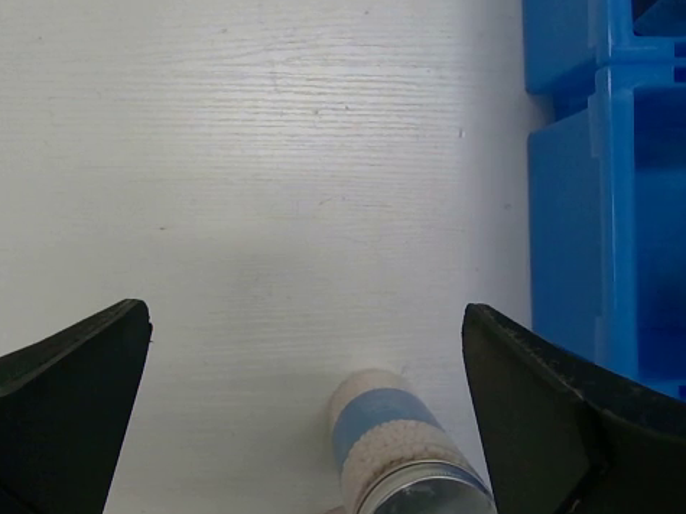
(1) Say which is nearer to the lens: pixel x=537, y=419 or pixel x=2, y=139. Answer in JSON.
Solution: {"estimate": "pixel x=537, y=419"}
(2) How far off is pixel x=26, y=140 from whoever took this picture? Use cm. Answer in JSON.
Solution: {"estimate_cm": 32.8}
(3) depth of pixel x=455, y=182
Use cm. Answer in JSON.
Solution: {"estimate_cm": 35.6}
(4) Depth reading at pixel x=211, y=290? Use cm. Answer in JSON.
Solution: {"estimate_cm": 34.4}
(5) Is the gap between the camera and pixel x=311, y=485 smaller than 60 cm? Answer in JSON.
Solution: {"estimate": true}
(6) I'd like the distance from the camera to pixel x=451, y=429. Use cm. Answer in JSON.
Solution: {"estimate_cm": 36.4}
